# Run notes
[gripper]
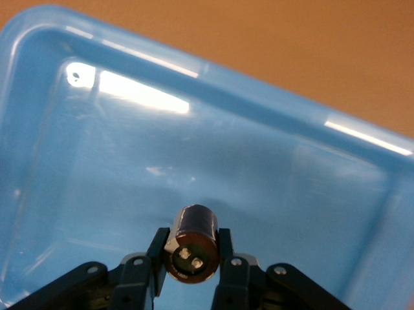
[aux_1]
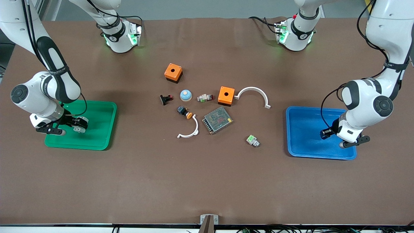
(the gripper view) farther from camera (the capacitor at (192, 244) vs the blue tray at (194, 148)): the blue tray
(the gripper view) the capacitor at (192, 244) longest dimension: 4.6 centimeters
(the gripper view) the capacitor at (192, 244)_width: 2.7 centimeters
